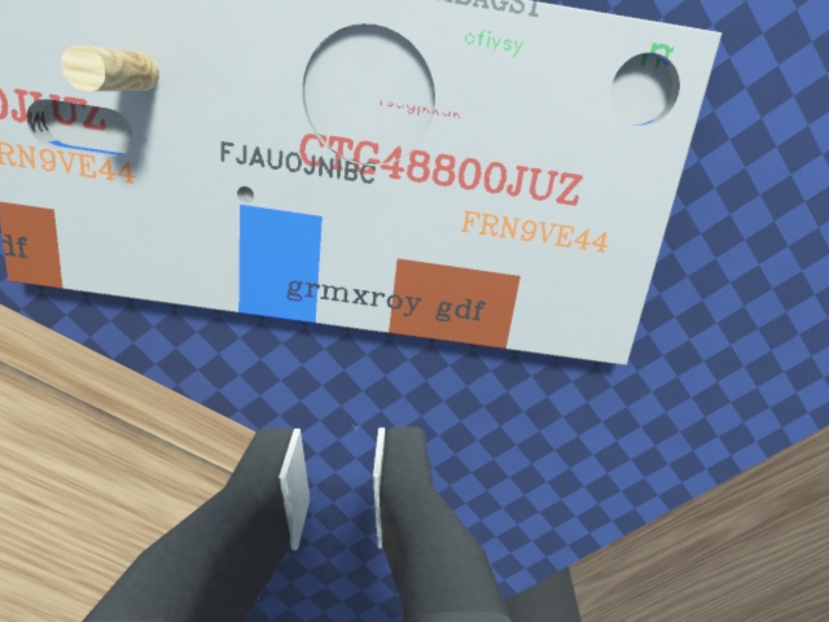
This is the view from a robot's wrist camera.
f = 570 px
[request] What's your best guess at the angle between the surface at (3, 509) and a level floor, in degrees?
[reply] 0
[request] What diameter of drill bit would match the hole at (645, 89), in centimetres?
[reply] 2
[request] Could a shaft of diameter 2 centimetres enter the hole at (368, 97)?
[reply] yes
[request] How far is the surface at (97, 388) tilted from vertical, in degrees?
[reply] 0
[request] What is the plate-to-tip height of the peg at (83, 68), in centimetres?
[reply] 3
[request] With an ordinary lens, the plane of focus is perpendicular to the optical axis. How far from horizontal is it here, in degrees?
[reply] 22
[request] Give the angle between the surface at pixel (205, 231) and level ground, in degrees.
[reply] 0
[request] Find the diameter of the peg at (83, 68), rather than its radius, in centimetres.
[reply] 1
